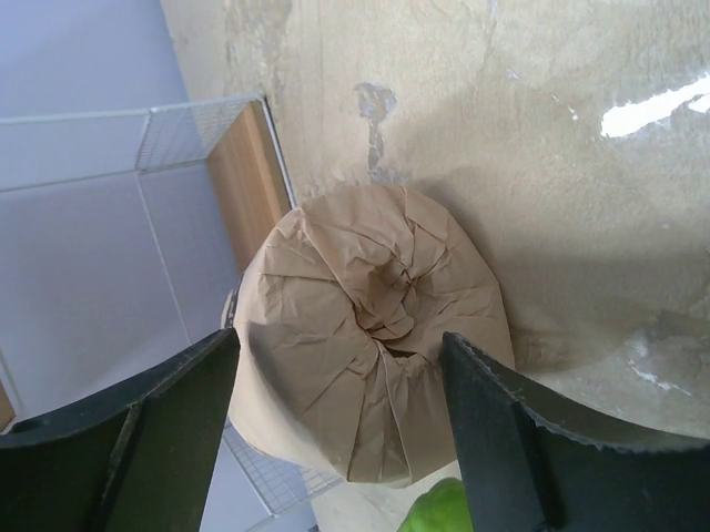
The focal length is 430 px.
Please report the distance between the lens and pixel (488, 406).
9.5 cm.

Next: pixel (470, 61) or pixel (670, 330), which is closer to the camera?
Looks like pixel (670, 330).

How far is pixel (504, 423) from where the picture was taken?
That's 8.5 cm.

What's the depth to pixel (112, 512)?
Depth: 7.3 cm.

